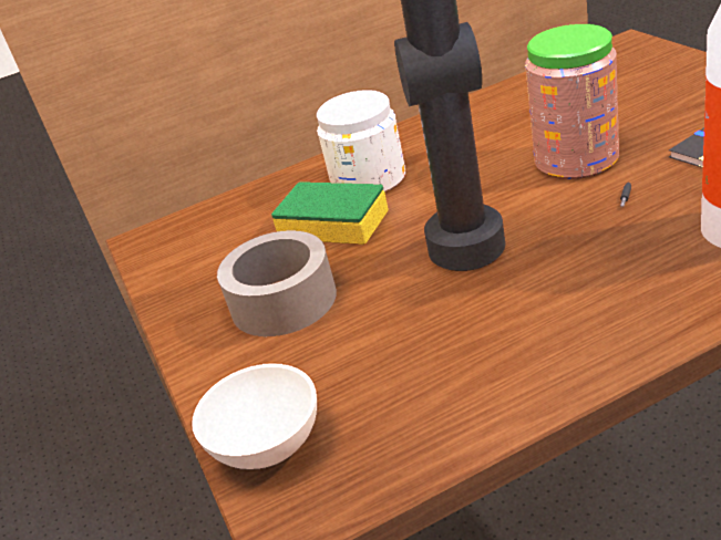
Between the point at [54, 124] and the jar @ [361, 139], the distance is 39.4 centimetres.
From the lens, the bowl @ [256, 416] is about 66.9 centimetres away.
Between the jar @ [361, 139] and the point at [482, 255], the nearer to the camera turns out to be the point at [482, 255].
